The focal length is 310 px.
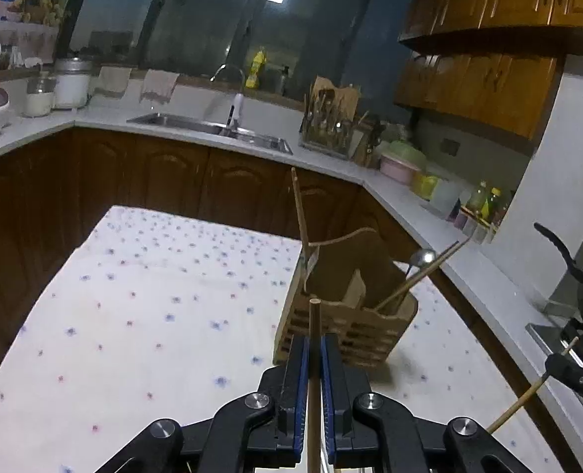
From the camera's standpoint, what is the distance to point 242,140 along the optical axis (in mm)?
1444

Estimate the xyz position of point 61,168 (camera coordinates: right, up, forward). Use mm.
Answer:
(-1079, 348, 1119)

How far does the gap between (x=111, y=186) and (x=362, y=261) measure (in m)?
1.332

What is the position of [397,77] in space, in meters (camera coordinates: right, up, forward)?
(0.713, 1.136, 1.858)

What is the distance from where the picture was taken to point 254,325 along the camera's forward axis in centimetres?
42.5

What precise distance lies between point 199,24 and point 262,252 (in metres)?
1.795

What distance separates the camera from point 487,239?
3.280ft

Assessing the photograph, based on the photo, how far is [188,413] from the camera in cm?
26.8

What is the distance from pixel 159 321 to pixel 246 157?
41.14 inches

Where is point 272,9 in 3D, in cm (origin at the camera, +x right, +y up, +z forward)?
(-14.7, 148.8, 159.5)

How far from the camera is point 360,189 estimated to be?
142.6 cm

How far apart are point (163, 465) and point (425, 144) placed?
2.159m

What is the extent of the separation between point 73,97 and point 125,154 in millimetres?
599

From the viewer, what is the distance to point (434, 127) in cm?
180.5

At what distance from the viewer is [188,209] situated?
1.384 metres

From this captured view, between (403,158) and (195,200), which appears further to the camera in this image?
(403,158)

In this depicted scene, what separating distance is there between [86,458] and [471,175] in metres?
1.762

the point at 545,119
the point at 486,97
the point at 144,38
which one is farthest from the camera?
the point at 144,38

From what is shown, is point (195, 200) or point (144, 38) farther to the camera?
point (144, 38)

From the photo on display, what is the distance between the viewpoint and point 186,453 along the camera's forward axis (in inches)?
2.16

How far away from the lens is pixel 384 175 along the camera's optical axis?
5.838 feet

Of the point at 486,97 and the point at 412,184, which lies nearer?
the point at 486,97

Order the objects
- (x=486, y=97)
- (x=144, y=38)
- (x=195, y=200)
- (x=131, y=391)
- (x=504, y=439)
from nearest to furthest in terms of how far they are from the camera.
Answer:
(x=131, y=391), (x=504, y=439), (x=486, y=97), (x=195, y=200), (x=144, y=38)
